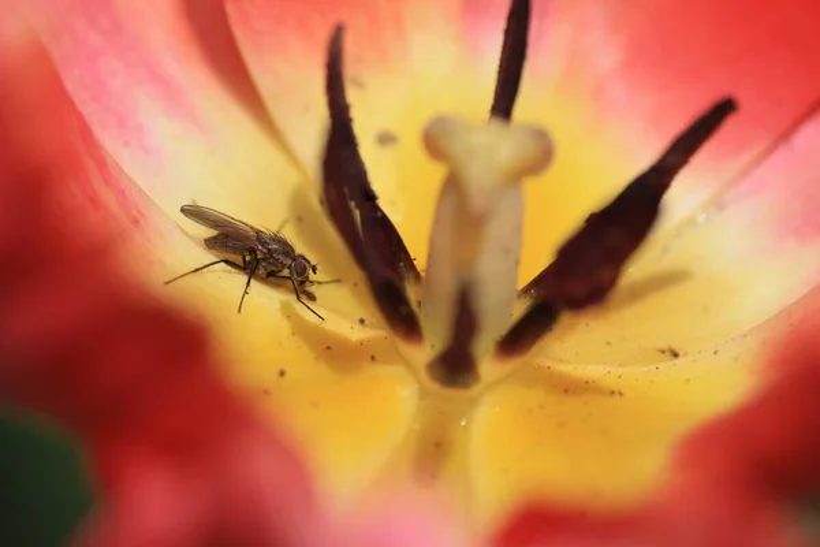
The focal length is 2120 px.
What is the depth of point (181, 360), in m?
0.096
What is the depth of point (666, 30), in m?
0.121
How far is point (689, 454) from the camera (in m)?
0.097
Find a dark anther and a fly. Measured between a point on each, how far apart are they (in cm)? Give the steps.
Dark anther: pixel (361, 196), depth ≈ 10.1 cm
Fly: pixel (253, 253), depth ≈ 10.4 cm
Offset in the image plane ≈ 0.6 cm
Depth offset = 10.4 - 10.1 = 0.3 cm
Distance = sqrt(offset in the image plane^2 + depth offset^2) = sqrt(0.6^2 + 0.3^2) = 0.7 cm
